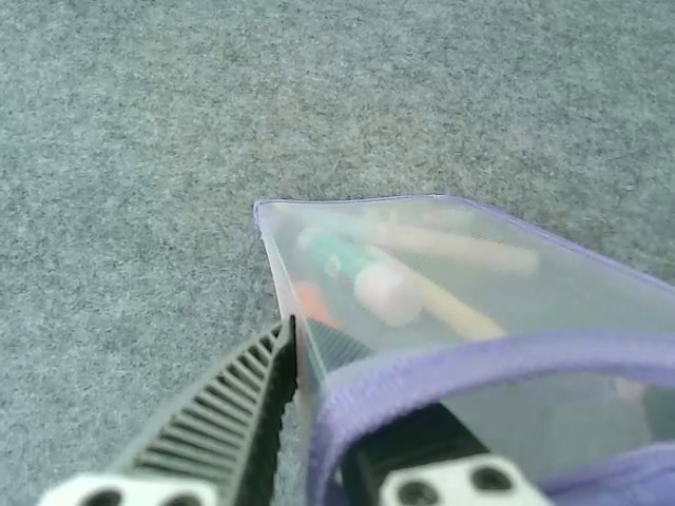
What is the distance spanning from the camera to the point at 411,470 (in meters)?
0.075

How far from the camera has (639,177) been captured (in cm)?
30.3

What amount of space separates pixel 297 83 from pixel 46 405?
0.240 metres

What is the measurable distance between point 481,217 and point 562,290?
0.060m

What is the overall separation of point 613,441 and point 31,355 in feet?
0.992

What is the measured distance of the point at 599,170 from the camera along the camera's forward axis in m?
0.304

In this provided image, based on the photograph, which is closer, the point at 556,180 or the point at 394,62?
the point at 556,180

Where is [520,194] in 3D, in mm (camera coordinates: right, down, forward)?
(115, -37, 297)

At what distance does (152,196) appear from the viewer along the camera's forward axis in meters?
0.288

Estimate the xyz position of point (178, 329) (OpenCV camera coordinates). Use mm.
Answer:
(-87, 42, 264)

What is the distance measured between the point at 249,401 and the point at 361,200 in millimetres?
205

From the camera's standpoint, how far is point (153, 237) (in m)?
0.280

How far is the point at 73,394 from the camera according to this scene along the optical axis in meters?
0.252

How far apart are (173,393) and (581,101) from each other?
12.32 inches

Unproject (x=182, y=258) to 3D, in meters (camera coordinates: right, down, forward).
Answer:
(-0.089, 0.003, 0.277)

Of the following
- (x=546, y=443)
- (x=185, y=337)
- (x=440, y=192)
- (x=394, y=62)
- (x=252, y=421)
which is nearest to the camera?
(x=252, y=421)

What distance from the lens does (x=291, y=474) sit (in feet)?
0.790

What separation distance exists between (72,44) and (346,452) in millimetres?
344

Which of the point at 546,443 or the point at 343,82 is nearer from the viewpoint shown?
the point at 546,443

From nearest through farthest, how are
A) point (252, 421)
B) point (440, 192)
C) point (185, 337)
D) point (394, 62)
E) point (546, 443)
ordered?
point (252, 421), point (546, 443), point (185, 337), point (440, 192), point (394, 62)

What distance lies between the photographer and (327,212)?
10.97 inches

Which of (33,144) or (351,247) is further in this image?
(33,144)

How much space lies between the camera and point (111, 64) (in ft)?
1.045
